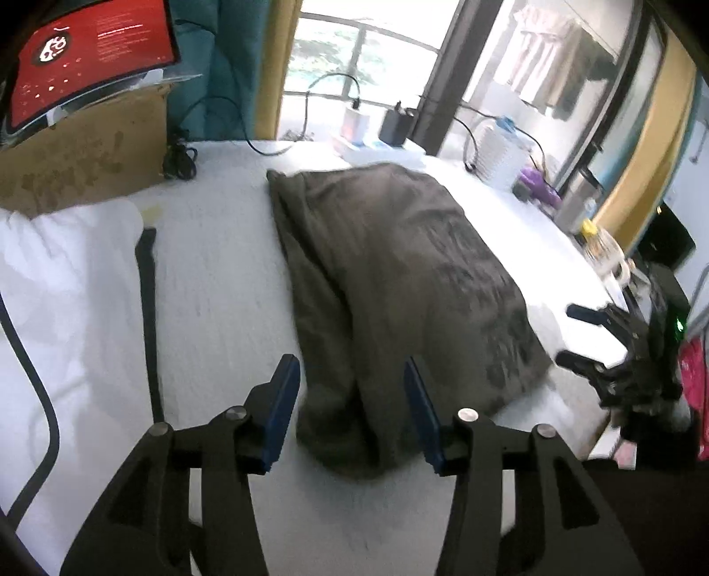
> Which of the point at 374,454 and the point at 301,61 is at the greater distance from the camera?
A) the point at 374,454
B) the point at 301,61
B
> Is the point at 314,324 further away from the camera than the point at 434,127?
A) Yes
B) No
B
> Which is closer: the point at 223,318, the point at 391,444?
A) the point at 223,318
B) the point at 391,444
B
